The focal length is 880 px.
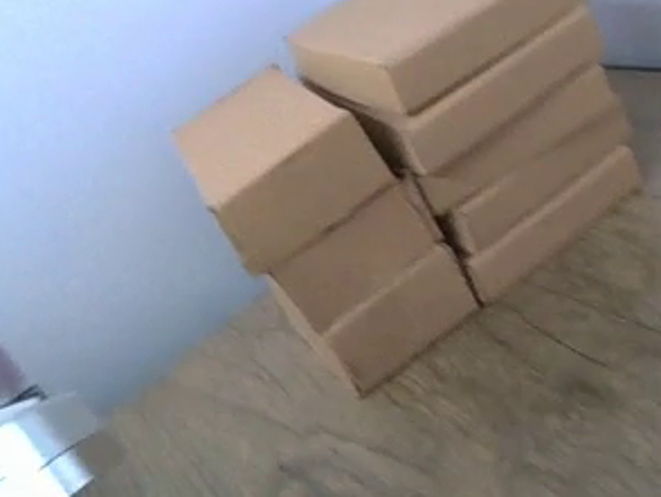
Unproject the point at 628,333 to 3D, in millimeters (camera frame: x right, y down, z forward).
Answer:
(162, 46, 465)

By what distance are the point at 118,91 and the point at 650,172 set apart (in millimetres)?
410

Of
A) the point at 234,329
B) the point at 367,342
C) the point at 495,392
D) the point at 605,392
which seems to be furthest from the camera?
the point at 234,329

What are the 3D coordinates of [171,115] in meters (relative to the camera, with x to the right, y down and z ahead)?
(-0.129, -0.108, 0.729)

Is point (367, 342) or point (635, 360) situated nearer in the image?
point (635, 360)

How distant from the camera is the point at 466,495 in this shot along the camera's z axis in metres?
0.433

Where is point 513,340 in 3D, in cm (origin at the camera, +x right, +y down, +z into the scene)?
(10.8, 5.4, 51.0)

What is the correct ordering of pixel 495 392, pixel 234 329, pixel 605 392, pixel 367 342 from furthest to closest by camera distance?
pixel 234 329, pixel 367 342, pixel 495 392, pixel 605 392

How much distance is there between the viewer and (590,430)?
1.395ft

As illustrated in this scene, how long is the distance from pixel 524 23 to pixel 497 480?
254 millimetres

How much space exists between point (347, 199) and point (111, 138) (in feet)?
0.945

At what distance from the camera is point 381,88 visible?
1.654 feet

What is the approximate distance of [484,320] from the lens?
21.30 inches

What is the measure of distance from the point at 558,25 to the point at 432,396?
228 millimetres

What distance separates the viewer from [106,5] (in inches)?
27.13

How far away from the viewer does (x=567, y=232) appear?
0.555 m

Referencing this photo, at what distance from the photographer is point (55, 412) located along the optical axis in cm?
22.0

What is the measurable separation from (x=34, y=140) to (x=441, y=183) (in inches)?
13.39

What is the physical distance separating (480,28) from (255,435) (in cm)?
28.9

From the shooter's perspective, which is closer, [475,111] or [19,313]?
[475,111]

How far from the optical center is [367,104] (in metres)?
0.539

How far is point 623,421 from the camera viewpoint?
1.371 feet

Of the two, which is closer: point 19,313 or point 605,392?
point 605,392
